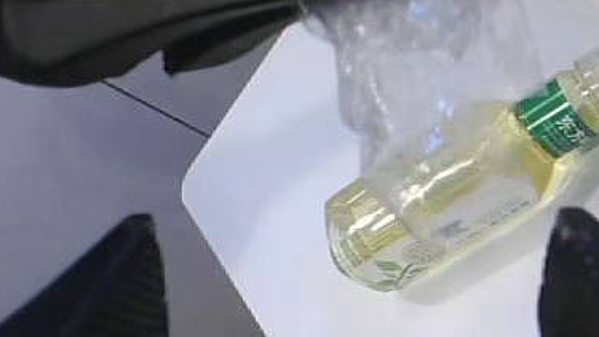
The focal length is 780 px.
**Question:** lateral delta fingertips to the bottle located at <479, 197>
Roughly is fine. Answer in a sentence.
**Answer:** The sideways correction needed to align the end effector with the bottle located at <479, 197> is 8 centimeters right.

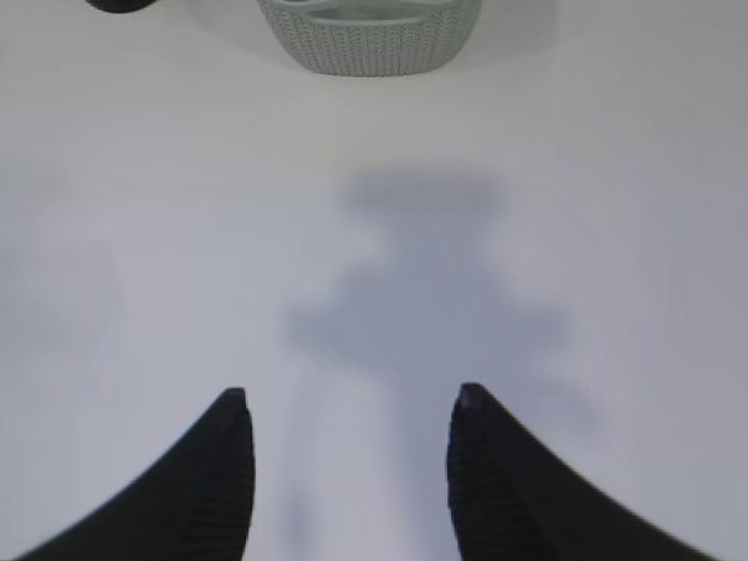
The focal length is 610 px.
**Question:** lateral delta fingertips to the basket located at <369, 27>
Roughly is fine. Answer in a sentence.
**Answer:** The sideways correction needed to align the end effector with the basket located at <369, 27> is 2 centimeters right.

